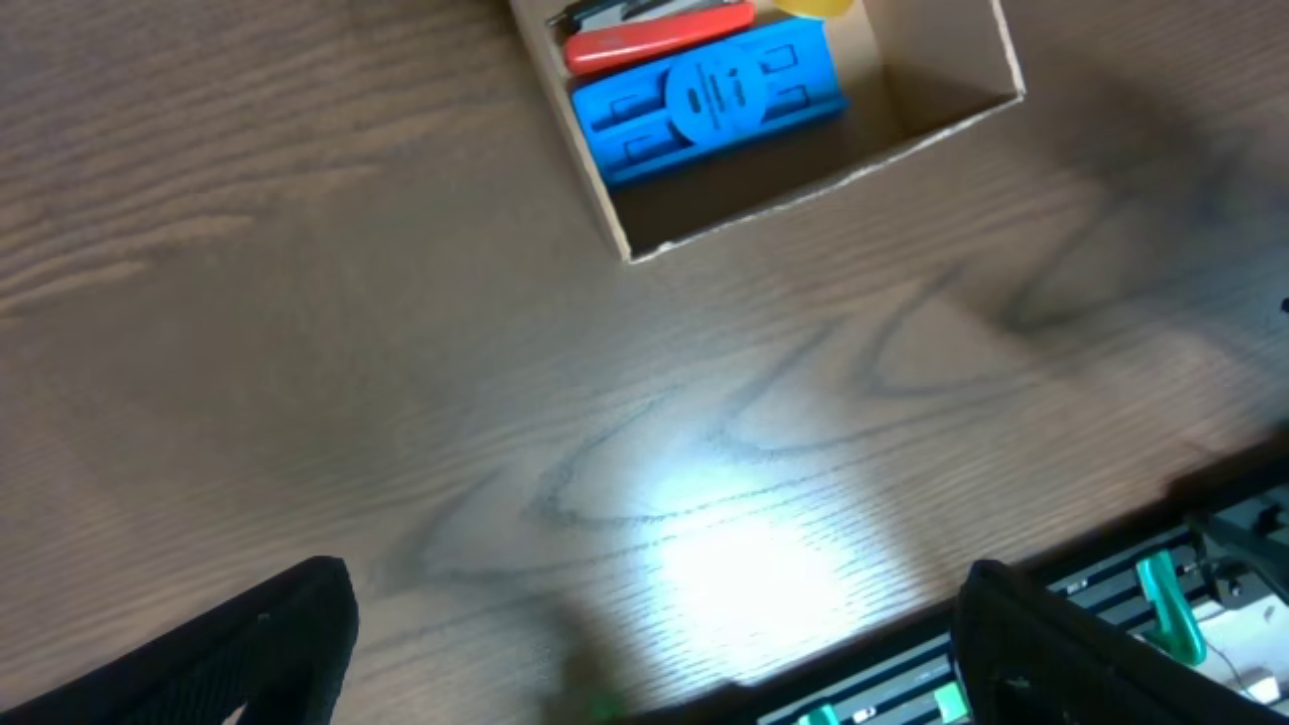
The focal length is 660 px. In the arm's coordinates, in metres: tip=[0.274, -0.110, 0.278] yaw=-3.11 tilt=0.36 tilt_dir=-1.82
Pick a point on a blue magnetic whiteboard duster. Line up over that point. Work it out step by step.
Blue magnetic whiteboard duster: pixel (740, 89)
Spot straight below the gripper: (595, 367)
Gap right in the picture ≈ 0.075 m
Gap up in the picture ≈ 0.149 m
Picture right, in the arm's axes = (cos(yaw), sin(yaw)) = (cos(-3.11), sin(-3.11)) = (-1.000, -0.032)
Picture up, in the arm's axes = (-sin(yaw), cos(yaw)) = (0.032, -1.000)
Move = gap right × picture right + gap up × picture up = 0.075 × (-1.000, -0.032) + 0.149 × (0.032, -1.000) = (-0.070, -0.151) m
Target = tip + move = (0.274, -0.110) + (-0.070, -0.151) = (0.204, -0.261) m
Distance to move = √((-0.070)² + (-0.151)²) = 0.166 m
Lined up before moving (within 0.02 m)? 0.166 ≥ 0.02, so no
